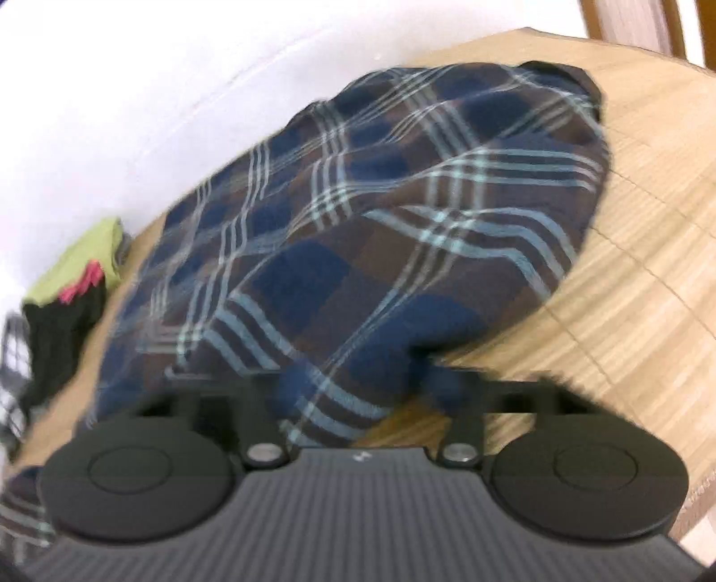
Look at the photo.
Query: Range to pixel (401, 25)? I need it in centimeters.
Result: 61.2
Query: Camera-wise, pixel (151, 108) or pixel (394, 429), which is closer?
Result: pixel (394, 429)
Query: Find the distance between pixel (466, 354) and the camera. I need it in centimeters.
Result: 18.0
